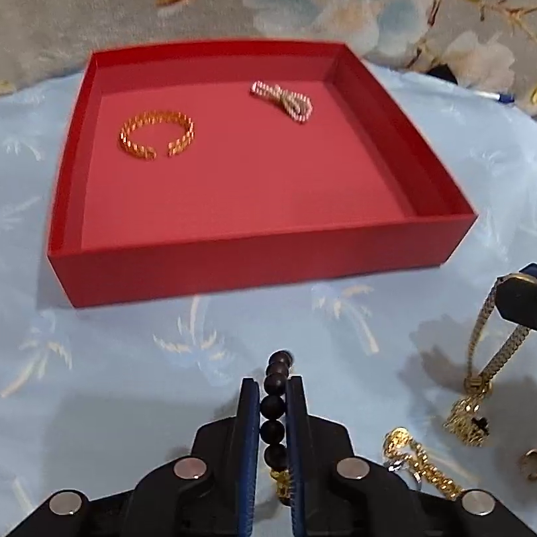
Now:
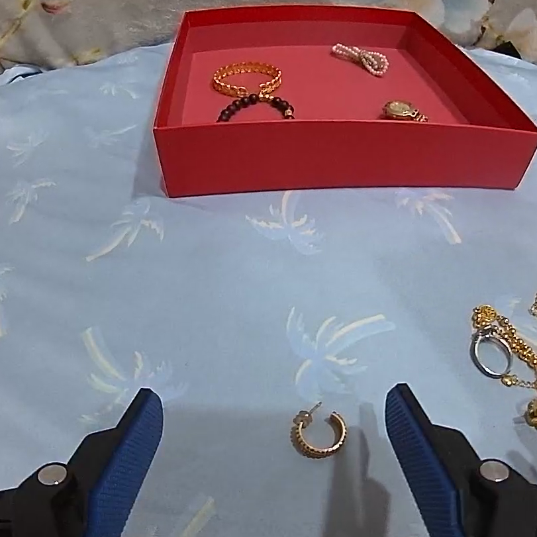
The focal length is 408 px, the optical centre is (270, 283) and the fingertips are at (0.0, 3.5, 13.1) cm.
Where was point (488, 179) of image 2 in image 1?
[413, 260]
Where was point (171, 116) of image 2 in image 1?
[68, 227]
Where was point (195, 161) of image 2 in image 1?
[97, 277]
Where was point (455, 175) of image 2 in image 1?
[378, 262]
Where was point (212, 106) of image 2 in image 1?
[118, 171]
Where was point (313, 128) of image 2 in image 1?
[221, 244]
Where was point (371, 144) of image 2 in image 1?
[285, 249]
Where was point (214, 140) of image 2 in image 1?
[115, 259]
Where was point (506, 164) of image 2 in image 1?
[433, 246]
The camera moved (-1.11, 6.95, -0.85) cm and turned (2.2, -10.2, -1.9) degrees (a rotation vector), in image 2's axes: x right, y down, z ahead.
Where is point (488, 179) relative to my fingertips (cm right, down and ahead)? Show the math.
Same point in image 1: (413, 260)
Lens distortion: too large to triangulate
Depth ≈ 23.9 cm
Right of the camera ≈ 14.6 cm
Down from the camera ≈ -7.0 cm
Offset = (right, down, depth) - fingertips = (14.6, -7.0, 23.9) - (0.0, 3.5, 13.1) = (14.6, -10.5, 10.8) cm
Between the fingers? no
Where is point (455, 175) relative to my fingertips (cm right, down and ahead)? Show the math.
Same point in image 1: (378, 262)
Lens distortion: too large to triangulate
Depth ≈ 23.4 cm
Right of the camera ≈ 11.8 cm
Down from the camera ≈ -6.9 cm
Offset = (right, down, depth) - fingertips = (11.8, -6.9, 23.4) - (0.0, 3.5, 13.1) = (11.8, -10.4, 10.3) cm
Between the fingers? no
